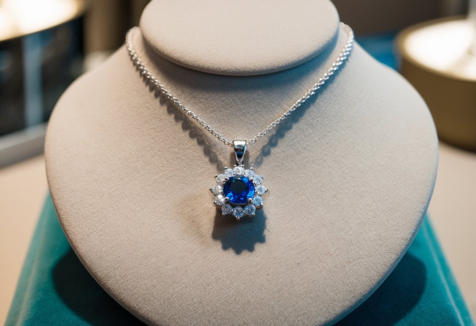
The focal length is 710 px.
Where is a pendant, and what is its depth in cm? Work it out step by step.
Position in the image: (238, 187)
Endpoints: (238, 220), (239, 140)
Apparent size = sqrt((239 - 238)^2 + (220 - 140)^2) = 80 px
Actual size: about 3.1 cm
Distance = focal length * actual size / apparent size = 710 * 3.1 / 80 = 27.5 cm
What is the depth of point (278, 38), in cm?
28.4
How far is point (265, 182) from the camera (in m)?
0.284
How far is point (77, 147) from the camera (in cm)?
29.4
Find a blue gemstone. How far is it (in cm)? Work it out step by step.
Position in the image: (239, 189)
Endpoints: (223, 189), (254, 189)
Apparent size = 254 - 223 = 31 px
Actual size: about 1.2 cm
Distance = focal length * actual size / apparent size = 710 * 1.2 / 31 = 27.5 cm
